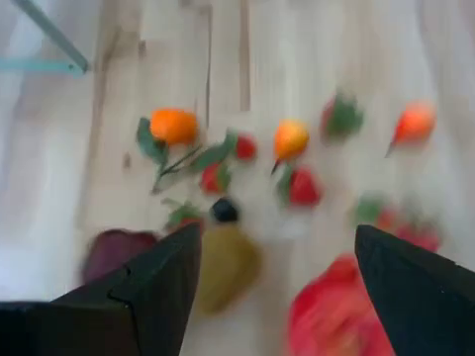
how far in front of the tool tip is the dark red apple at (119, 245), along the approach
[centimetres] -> 10.3 cm
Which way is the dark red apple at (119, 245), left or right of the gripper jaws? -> left
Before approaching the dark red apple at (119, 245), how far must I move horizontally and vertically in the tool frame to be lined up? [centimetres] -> 10.5 cm left and 6.7 cm down
